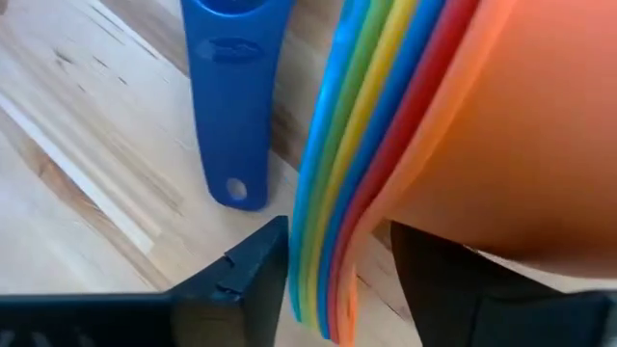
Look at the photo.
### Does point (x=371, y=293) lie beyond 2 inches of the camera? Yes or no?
Yes.

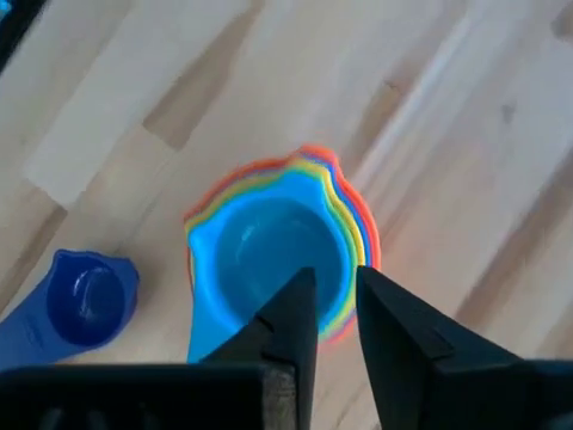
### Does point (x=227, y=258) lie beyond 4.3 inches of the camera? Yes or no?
Yes.

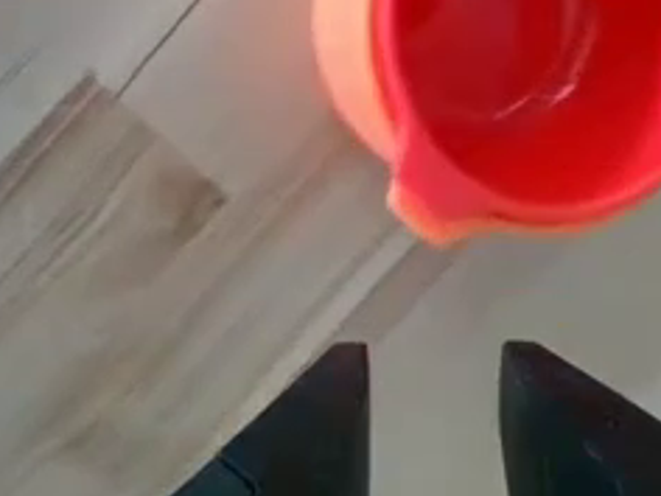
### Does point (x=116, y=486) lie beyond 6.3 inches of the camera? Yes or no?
Yes.

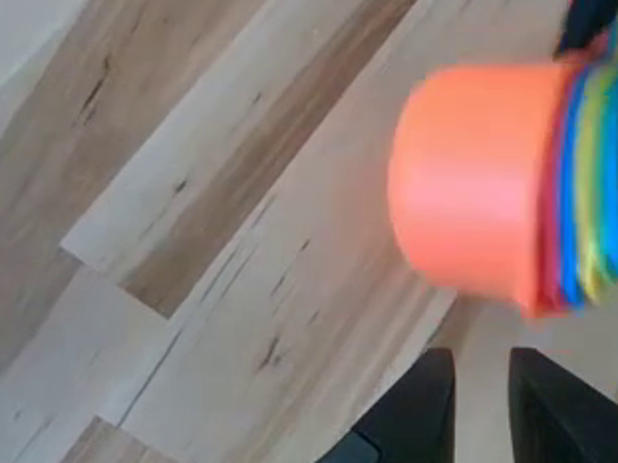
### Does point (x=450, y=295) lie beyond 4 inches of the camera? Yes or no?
Yes.

